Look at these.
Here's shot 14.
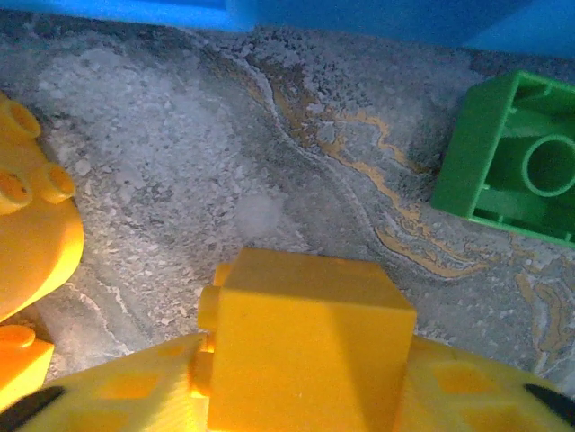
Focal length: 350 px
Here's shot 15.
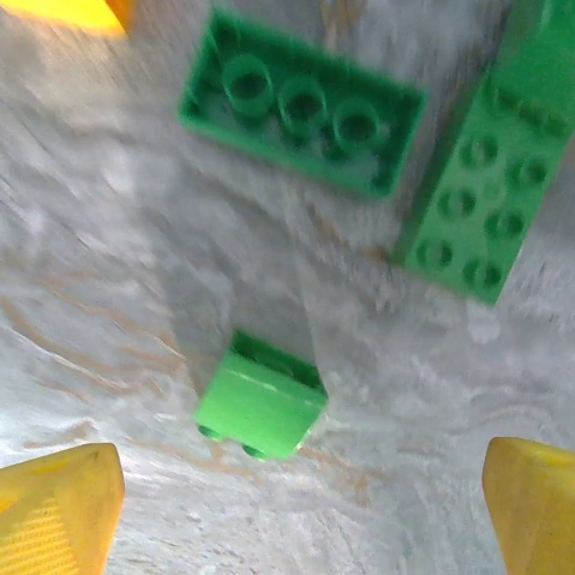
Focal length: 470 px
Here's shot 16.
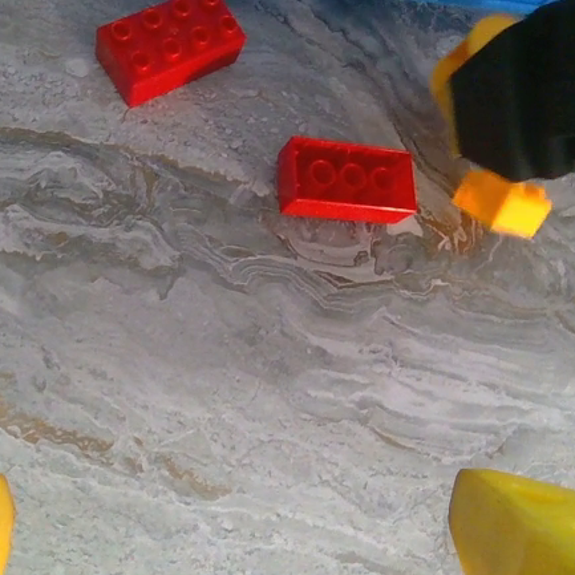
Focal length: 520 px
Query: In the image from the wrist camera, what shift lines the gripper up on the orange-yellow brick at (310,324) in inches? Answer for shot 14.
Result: right by 0.1, up by 0.9
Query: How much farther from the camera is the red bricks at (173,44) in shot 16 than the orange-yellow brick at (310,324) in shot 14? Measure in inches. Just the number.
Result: 6.4
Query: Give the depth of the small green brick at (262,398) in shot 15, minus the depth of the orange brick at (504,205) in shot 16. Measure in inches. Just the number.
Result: -4.7
